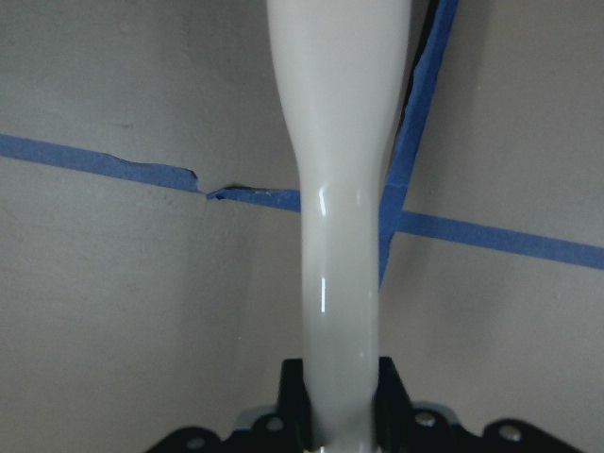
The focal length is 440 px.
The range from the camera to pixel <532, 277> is 19.4 cm.
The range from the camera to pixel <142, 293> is 21.2 cm.
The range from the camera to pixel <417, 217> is 18.8 cm.
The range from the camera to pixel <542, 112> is 16.8 cm.
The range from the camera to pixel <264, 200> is 19.0 cm.
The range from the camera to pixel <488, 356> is 21.1 cm.
